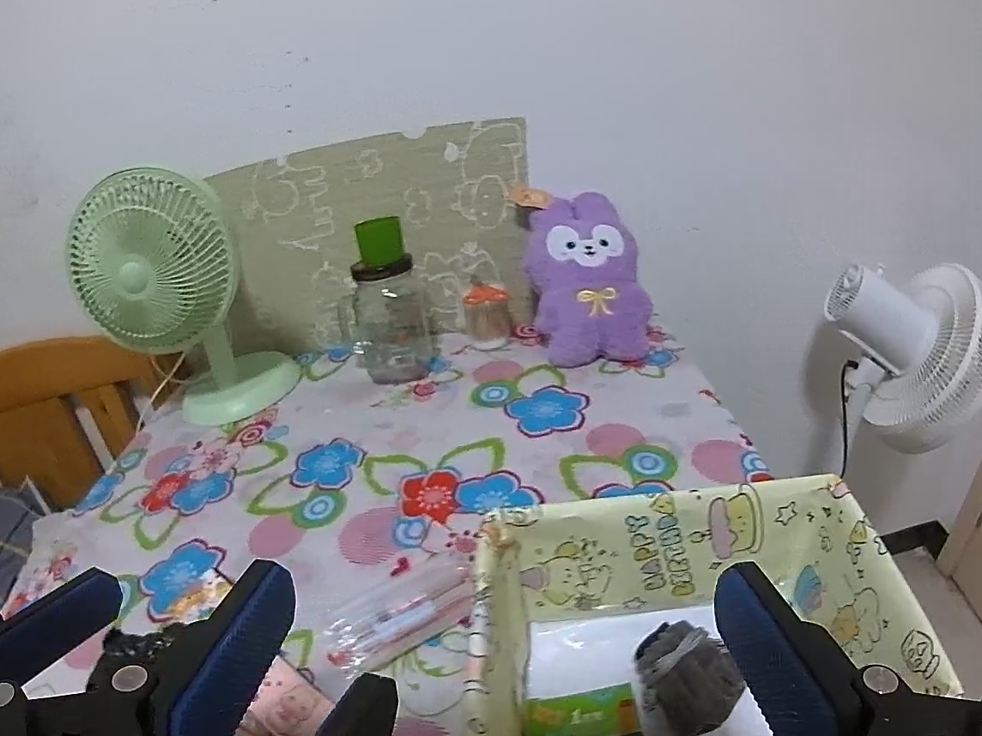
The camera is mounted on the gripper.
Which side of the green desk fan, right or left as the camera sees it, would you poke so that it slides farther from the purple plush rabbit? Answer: right
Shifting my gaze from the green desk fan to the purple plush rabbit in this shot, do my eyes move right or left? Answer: right
